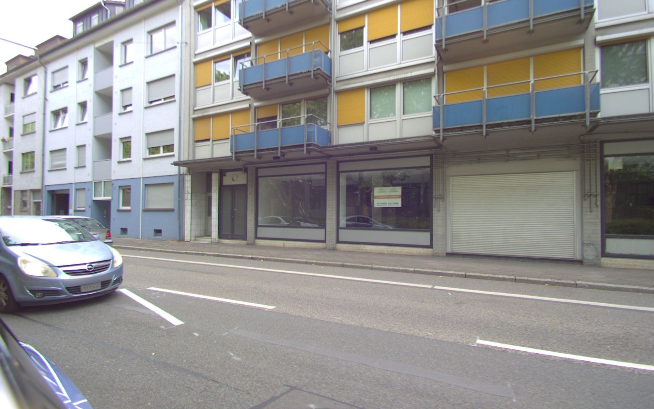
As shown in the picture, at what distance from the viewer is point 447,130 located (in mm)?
9790

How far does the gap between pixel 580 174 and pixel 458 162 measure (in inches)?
126

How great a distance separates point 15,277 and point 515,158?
38.9ft

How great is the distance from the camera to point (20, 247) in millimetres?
5597

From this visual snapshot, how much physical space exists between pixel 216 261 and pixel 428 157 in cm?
795

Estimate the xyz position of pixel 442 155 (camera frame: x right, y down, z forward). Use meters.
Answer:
(3.94, -1.53, 11.12)

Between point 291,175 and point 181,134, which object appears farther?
point 181,134

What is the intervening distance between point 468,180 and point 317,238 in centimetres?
589

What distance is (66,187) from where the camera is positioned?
2289cm

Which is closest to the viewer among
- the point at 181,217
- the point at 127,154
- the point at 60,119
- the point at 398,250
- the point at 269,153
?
the point at 398,250

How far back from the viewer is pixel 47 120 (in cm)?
2452

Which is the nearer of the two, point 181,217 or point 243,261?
point 243,261

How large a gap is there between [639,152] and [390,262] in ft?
23.4

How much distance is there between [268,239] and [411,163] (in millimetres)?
6695

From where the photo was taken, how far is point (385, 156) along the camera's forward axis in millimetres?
12104

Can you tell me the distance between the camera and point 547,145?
32.3 ft

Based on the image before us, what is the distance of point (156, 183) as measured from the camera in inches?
717

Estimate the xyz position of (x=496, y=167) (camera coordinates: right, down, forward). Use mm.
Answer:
(5369, -1078, 10462)

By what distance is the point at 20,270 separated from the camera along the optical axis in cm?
529

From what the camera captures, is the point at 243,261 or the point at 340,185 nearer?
the point at 243,261

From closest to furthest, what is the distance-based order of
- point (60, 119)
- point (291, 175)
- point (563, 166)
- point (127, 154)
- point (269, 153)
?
point (563, 166) → point (269, 153) → point (291, 175) → point (127, 154) → point (60, 119)

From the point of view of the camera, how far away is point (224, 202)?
15.9 metres

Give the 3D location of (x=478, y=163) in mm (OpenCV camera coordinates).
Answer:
(4926, -1217, 10708)
